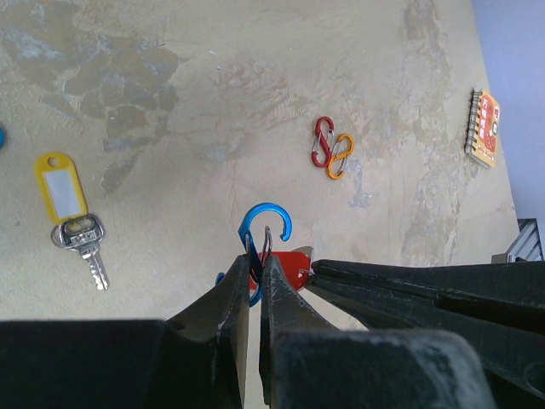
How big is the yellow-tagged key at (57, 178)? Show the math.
Real size ≈ 4.3 cm
Edges: (49, 152), (70, 218)
Size in pixels = √((70 - 49)² + (218 - 152)²) = 69 px
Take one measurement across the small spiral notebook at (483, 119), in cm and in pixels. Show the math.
Real size ≈ 11.3 cm
Edges: (479, 163), (487, 91)
Size in pixels = √((487 - 479)² + (163 - 91)²) = 72 px
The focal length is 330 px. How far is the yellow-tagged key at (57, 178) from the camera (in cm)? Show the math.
Distance = focal length · real size / size in pixels = 330 · 4.3 / 69 = 20.6 cm
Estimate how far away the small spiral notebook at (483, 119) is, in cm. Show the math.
Distance = focal length · real size / size in pixels = 330 · 11.3 / 72 = 51.8 cm
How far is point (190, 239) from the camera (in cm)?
26.2
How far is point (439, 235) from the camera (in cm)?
45.7
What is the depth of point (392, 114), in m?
0.397
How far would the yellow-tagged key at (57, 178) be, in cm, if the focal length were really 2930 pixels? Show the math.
Distance = focal length · real size / size in pixels = 2930 · 4.3 / 69 = 182.6 cm
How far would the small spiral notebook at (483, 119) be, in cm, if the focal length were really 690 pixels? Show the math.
Distance = focal length · real size / size in pixels = 690 · 11.3 / 72 = 108.3 cm
